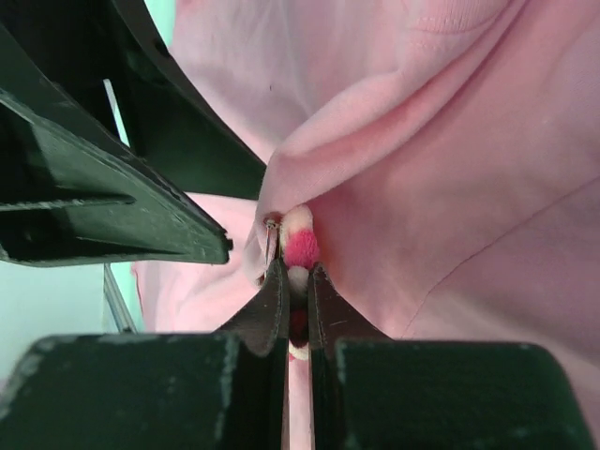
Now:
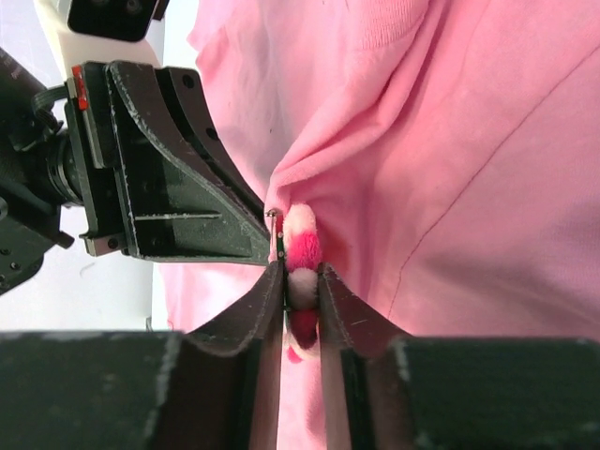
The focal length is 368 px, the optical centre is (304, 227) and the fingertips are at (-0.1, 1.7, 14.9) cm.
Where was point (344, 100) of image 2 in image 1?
[391, 90]
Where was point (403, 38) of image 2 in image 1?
[478, 30]
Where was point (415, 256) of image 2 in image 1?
[448, 283]
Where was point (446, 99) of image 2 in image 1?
[514, 119]
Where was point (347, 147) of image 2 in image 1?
[374, 146]
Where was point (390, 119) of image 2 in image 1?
[424, 119]
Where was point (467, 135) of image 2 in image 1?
[541, 168]
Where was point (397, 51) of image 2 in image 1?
[468, 41]
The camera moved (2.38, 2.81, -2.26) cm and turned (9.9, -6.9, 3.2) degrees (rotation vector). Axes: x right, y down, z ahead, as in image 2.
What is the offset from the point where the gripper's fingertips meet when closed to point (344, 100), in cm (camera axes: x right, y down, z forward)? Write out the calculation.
In image 1: (391, 90)
Lens distortion: small
With the camera's turn undone = (391, 90) rotated by (-9.9, 6.9, -3.2) degrees = (428, 150)
Disparity in x = 428 - 344 = 84 px
Pixels from centre = 428 - 304 = 124 px
Depth = (focal length * move right - pixels from centre * move ahead) / disparity = (368 * 2.38 - 124 * (-2.26)) / 84 = (875.84 - (-280.24)) / 84 = 1156.08 / 84 = 13.8 cm
Right of the camera = (x - centre x) * depth / focal length = (344 - 304) * 13.8 / 368 = 1.5 cm
Down from the camera = (y - centre y) * depth / focal length = (100 - 227) * 13.8 / 368 = -4.8 cm
Offset = (right, down, depth) - fingertips = (1.5, -4.8, 13.8) - (-0.1, 1.7, 14.9) = (1.6, -6.5, -1.1) cm
Between the fingers? no
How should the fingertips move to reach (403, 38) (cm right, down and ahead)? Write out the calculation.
In image 1: (478, 30)
Lens distortion: small
With the camera's turn undone = (478, 30) rotated by (-9.9, 6.9, -3.2) degrees = (510, 86)
Disparity in x = 510 - 403 = 107 px
Pixels from centre = 510 - 304 = 206 px
Depth = (focal length * move right - pixels from centre * move ahead) / disparity = (368 * 2.38 - 206 * (-2.26)) / 107 = (875.84 - (-465.56)) / 107 = 1341.4 / 107 = 12.5 cm
Right of the camera = (x - centre x) * depth / focal length = (403 - 304) * 12.5 / 368 = 3.4 cm
Down from the camera = (y - centre y) * depth / focal length = (38 - 227) * 12.5 / 368 = -6.4 cm
Offset = (right, down, depth) - fingertips = (3.4, -6.4, 12.5) - (-0.1, 1.7, 14.9) = (3.5, -8.1, -2.4) cm
Between the fingers? no
